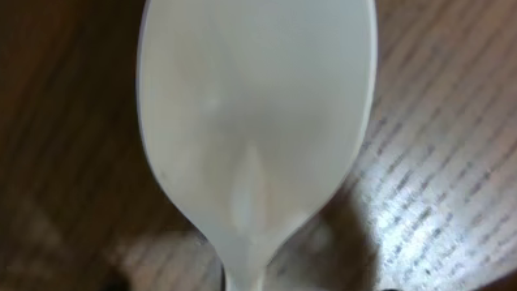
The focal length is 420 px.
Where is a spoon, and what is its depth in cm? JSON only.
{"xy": [258, 50], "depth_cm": 7.5}
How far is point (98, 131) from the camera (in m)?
0.079
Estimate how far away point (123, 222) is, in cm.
8.7
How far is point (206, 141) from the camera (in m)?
0.081
